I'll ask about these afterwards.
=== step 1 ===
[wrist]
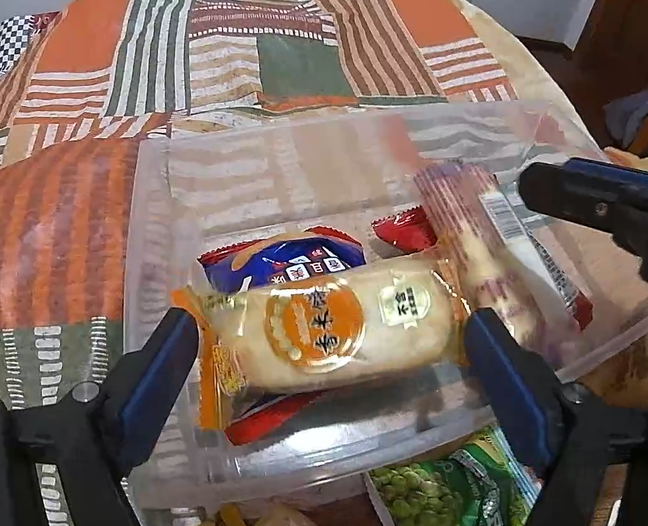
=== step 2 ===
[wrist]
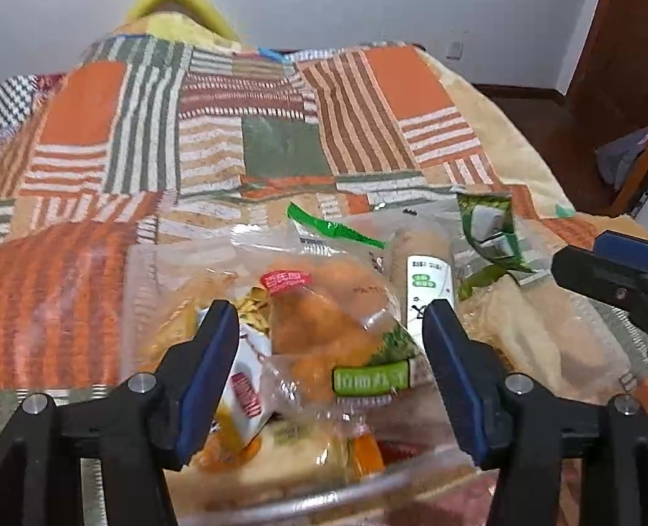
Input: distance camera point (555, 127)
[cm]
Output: 171.5
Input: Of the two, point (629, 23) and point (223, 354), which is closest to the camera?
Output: point (223, 354)
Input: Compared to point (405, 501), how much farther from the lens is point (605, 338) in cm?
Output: 6.7
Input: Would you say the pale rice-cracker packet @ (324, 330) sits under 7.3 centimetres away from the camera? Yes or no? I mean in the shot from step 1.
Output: No
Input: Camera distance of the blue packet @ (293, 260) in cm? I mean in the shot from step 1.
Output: 15.7
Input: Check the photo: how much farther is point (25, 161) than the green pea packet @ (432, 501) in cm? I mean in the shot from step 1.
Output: 10.6
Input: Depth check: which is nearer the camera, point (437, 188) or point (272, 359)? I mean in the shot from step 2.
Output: point (272, 359)
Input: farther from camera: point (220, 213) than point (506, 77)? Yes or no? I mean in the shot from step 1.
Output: No
